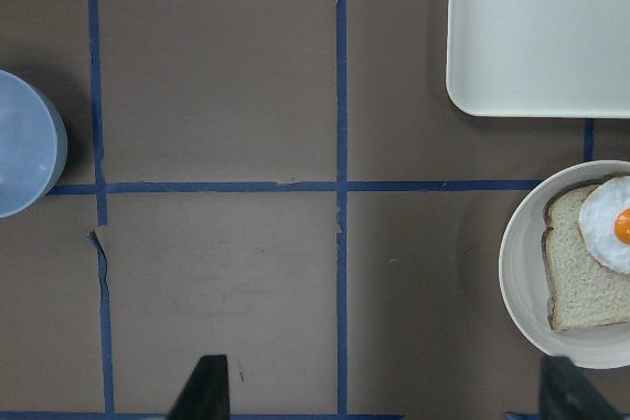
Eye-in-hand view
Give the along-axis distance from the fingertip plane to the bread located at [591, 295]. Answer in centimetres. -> 32.1 centimetres
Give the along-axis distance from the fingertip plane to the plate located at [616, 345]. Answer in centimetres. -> 32.3 centimetres
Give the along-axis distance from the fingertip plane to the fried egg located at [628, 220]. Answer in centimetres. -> 31.4 centimetres
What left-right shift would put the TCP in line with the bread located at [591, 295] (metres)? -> Right: 0.224 metres
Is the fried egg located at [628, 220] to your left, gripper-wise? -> No
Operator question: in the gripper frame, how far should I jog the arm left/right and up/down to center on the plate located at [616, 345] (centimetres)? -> Right: 25.2 centimetres, then down: 13.5 centimetres
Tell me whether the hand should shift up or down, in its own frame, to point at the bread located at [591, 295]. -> Down
